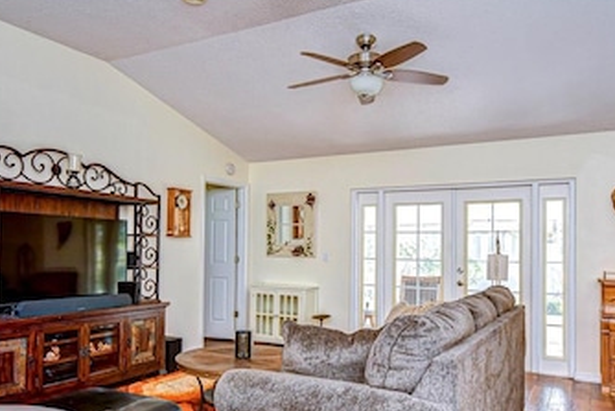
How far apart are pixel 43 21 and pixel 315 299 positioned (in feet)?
13.4

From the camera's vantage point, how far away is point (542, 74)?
4.33m

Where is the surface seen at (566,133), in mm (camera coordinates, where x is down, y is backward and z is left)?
(-687, -5268, -2481)

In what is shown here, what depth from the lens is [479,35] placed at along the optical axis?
12.8ft

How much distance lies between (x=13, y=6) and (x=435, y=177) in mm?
4187

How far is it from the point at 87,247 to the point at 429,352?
355 cm

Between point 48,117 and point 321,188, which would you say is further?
point 321,188

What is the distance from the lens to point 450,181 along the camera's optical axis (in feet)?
19.0

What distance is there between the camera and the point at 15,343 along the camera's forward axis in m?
3.82

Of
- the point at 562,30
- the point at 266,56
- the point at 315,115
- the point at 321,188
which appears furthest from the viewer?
the point at 321,188

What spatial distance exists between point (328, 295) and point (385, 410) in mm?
4527

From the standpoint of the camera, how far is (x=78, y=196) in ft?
14.8

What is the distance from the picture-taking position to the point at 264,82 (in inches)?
193

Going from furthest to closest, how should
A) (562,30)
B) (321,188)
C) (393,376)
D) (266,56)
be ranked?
(321,188) → (266,56) → (562,30) → (393,376)

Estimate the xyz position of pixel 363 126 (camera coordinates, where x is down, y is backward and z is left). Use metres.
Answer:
(-0.81, -5.57, -0.57)

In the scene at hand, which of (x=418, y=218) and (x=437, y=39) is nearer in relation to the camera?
(x=437, y=39)

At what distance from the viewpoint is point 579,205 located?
5.24 meters

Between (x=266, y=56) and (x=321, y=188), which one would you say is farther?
(x=321, y=188)

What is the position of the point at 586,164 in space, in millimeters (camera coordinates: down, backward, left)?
(-383, -5237, -2662)

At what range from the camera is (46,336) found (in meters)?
4.05

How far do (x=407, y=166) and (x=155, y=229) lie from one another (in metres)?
2.81

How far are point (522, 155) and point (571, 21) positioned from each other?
2011mm

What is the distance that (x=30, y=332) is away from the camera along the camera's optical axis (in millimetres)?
3907
